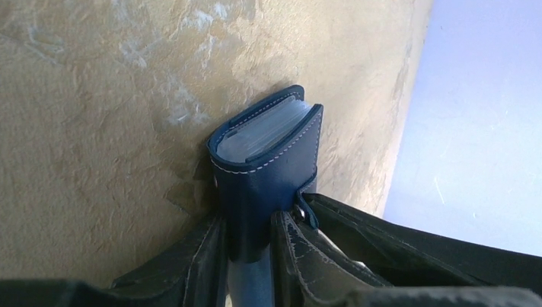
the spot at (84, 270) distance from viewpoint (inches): 3.8
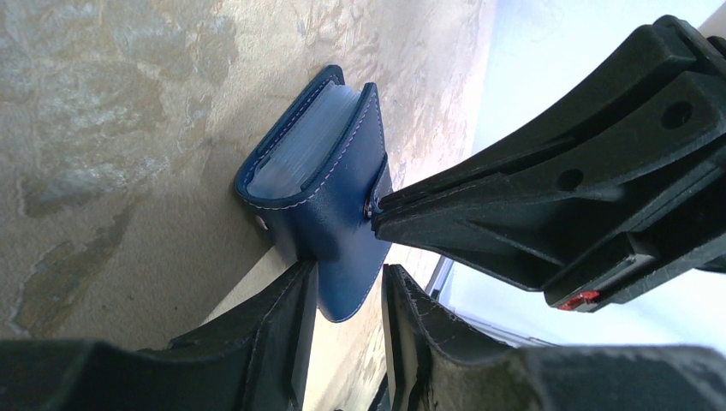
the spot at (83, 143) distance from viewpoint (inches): 3.1
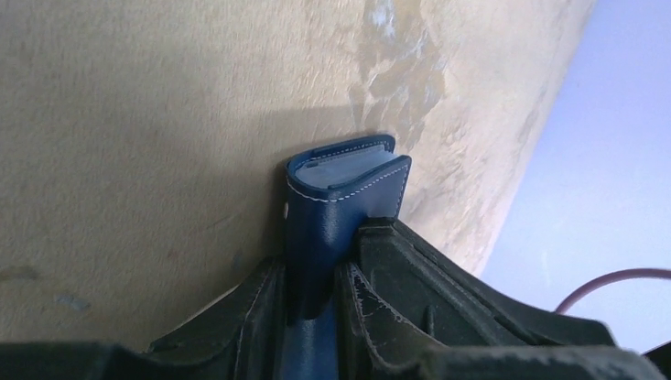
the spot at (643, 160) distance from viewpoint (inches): 23.5
